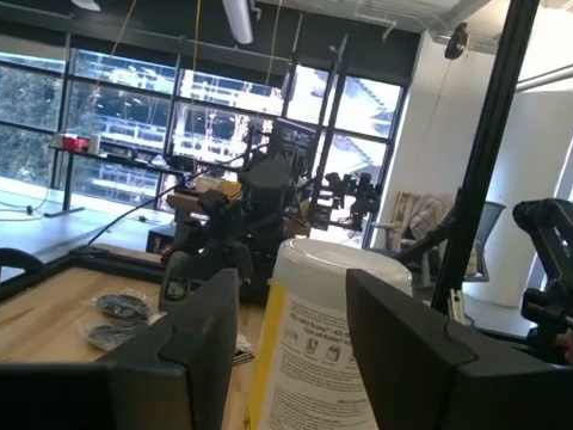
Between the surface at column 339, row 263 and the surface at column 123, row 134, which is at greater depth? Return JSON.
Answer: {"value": "surface at column 123, row 134"}
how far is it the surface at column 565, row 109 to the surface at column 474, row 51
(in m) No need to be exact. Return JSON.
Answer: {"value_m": 1.0}
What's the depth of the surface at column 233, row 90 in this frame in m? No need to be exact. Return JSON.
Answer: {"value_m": 4.4}
